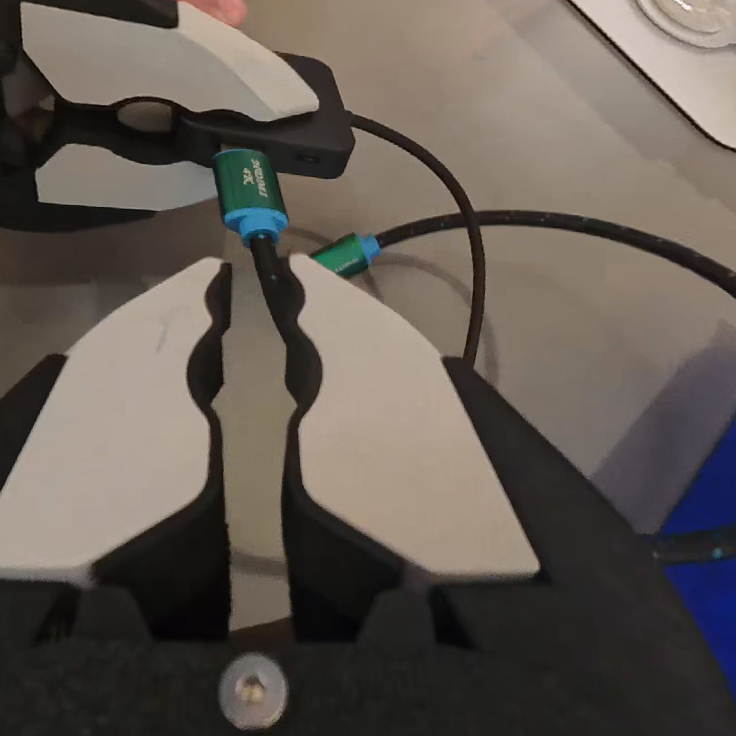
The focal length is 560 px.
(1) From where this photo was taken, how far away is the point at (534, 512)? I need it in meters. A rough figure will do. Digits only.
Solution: 0.08
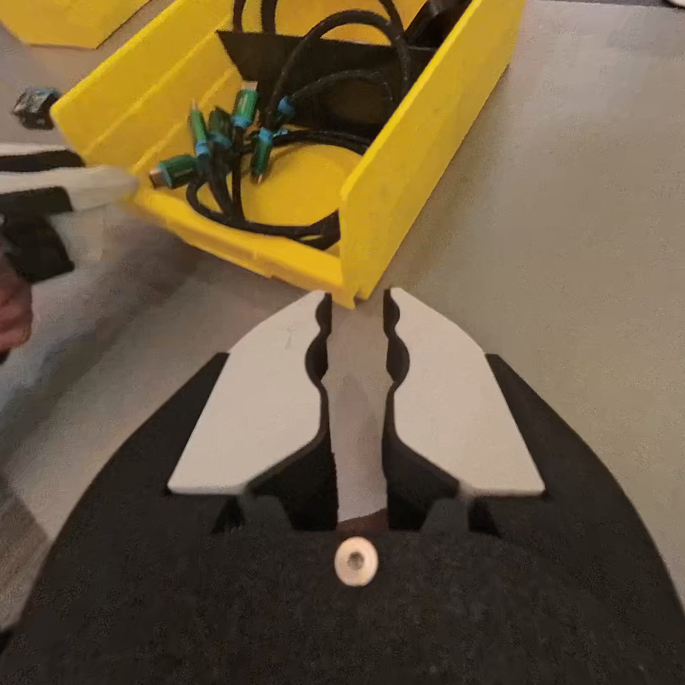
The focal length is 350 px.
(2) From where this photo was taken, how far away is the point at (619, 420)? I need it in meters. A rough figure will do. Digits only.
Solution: 0.17
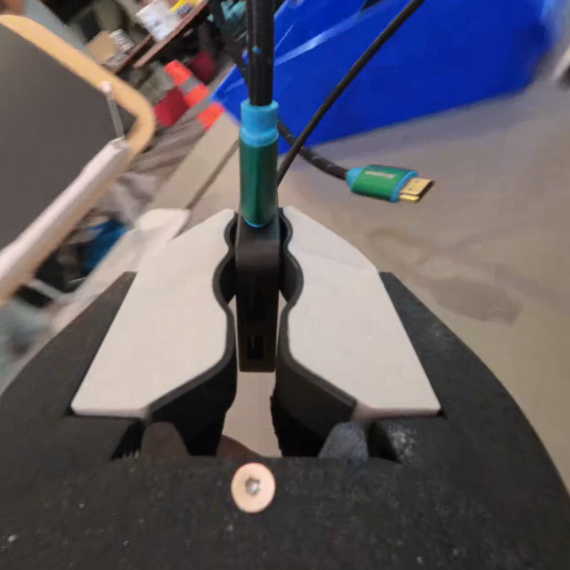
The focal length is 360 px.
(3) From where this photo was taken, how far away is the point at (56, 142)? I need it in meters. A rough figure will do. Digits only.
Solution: 0.35
